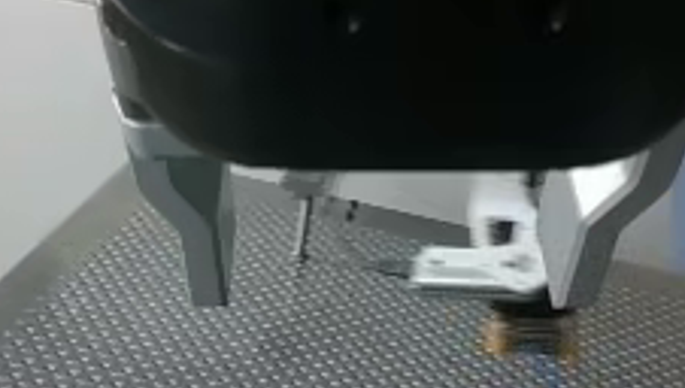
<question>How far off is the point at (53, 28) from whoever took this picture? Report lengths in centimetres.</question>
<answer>~173.4 cm</answer>
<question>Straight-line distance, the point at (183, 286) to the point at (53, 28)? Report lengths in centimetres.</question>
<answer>~100.2 cm</answer>
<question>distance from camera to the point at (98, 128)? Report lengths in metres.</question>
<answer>~1.807 m</answer>
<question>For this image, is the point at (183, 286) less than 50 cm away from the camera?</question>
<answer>No</answer>
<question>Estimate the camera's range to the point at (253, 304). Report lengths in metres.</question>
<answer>~0.891 m</answer>
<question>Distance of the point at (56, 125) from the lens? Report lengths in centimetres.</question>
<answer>~182.4 cm</answer>
